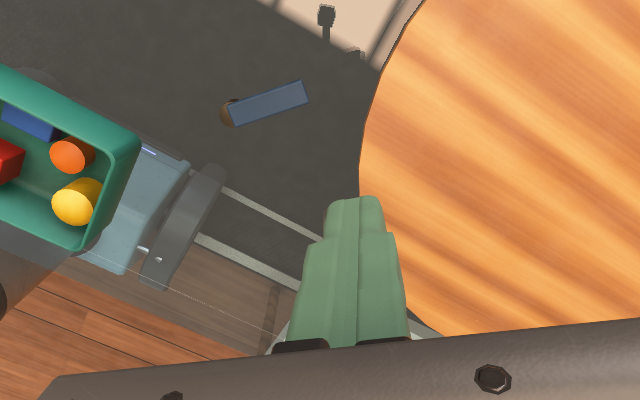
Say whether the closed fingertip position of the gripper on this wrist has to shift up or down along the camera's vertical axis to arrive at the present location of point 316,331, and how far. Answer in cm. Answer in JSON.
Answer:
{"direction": "down", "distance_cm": 2.2}

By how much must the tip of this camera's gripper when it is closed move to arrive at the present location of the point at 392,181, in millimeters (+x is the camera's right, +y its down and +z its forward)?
(47, -23, 175)

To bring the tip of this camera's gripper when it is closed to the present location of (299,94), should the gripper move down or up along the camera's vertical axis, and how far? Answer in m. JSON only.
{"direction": "up", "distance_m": 0.084}

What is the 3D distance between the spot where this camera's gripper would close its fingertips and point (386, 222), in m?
0.20

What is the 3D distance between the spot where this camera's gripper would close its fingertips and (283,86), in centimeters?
15.8

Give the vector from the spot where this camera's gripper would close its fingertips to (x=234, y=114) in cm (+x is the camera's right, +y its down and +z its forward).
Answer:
(-7.8, -7.1, 13.3)

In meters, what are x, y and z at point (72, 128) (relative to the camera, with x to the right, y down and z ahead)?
(-0.177, -0.051, 0.275)

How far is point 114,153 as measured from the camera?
0.28 meters

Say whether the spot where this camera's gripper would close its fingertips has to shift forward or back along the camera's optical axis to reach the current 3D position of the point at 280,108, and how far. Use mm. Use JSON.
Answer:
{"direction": "forward", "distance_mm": 130}

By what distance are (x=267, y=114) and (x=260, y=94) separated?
0.01 meters

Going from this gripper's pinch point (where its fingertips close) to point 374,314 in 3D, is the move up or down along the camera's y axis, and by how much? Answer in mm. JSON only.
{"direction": "down", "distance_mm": 18}

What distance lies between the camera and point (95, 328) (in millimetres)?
1416

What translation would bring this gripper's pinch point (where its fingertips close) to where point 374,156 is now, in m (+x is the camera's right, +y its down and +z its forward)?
(0.030, -0.044, 0.166)

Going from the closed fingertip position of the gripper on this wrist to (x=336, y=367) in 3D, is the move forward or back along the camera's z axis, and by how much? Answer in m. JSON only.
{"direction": "back", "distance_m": 0.090}

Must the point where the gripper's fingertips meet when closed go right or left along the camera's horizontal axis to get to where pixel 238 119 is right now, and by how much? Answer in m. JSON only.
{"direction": "left", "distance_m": 0.075}

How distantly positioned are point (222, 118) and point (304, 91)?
0.07m

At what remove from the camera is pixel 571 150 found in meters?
0.31

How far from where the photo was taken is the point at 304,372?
0.06 m

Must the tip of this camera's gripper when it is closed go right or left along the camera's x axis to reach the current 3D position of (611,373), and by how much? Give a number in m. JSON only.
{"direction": "right", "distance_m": 0.023}

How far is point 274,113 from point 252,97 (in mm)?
19
